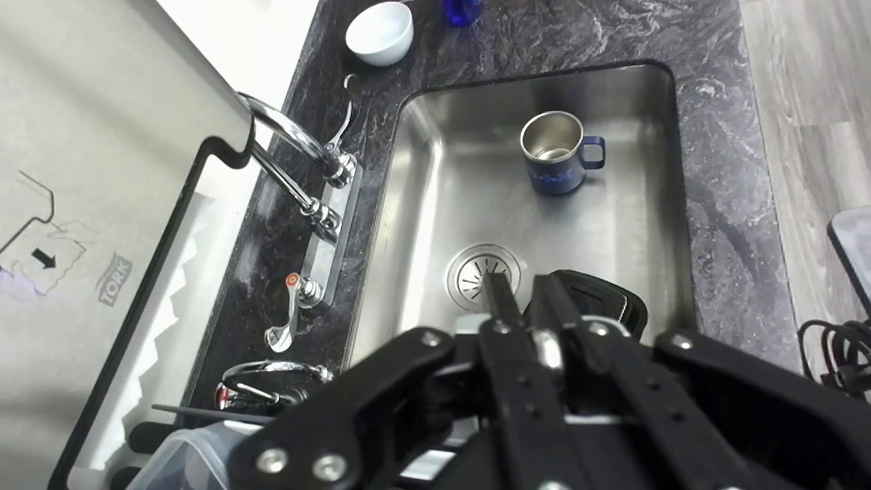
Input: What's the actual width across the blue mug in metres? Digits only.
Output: 0.117
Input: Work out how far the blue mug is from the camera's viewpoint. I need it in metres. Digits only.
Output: 0.822
